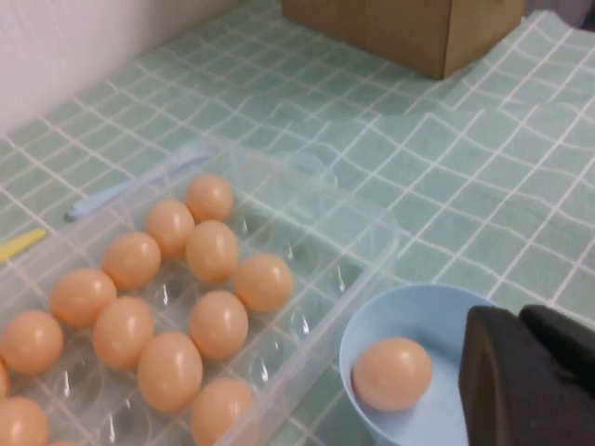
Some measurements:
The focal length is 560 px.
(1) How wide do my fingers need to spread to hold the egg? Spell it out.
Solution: Five centimetres.
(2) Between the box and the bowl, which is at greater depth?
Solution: The box.
